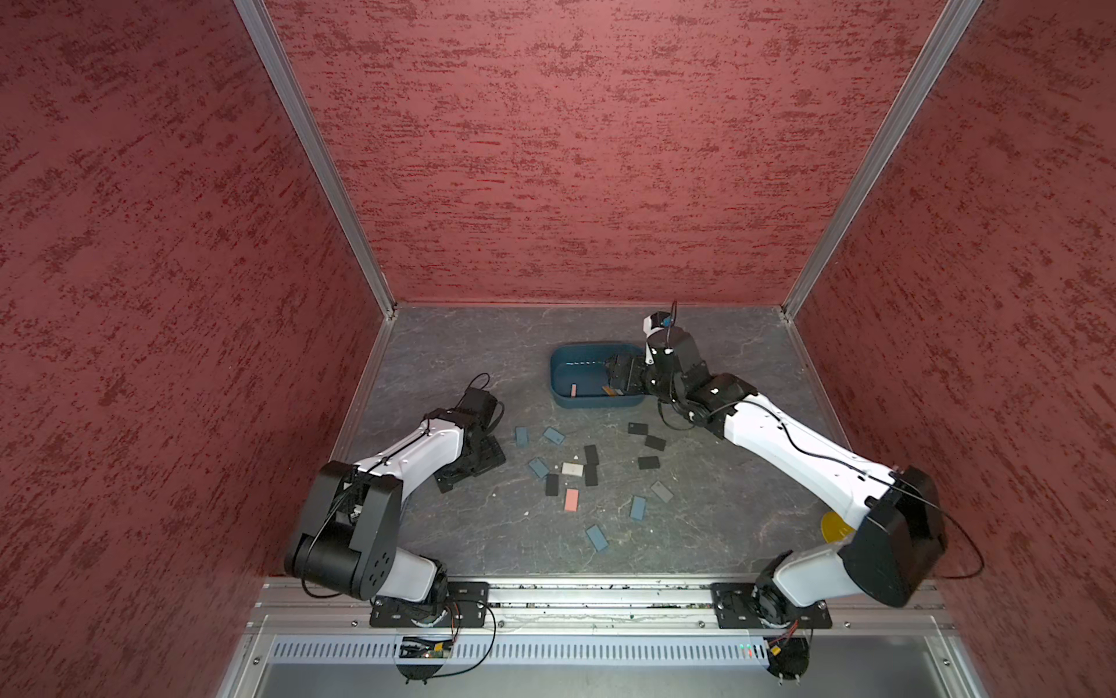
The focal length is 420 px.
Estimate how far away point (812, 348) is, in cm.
117.6
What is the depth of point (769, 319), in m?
1.215
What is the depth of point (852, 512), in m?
0.450
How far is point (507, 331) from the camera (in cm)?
118.4
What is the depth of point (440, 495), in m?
0.884
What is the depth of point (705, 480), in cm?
91.3
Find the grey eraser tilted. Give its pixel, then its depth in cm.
(657, 487), 89.1 cm
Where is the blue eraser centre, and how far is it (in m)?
(539, 468), 0.917 m
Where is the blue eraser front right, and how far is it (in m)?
(639, 504), 0.866 m
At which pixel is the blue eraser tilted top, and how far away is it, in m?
(553, 434), 0.969 m
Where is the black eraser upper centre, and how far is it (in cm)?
(590, 451), 94.8 cm
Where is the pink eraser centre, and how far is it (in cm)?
(572, 495), 88.1 cm
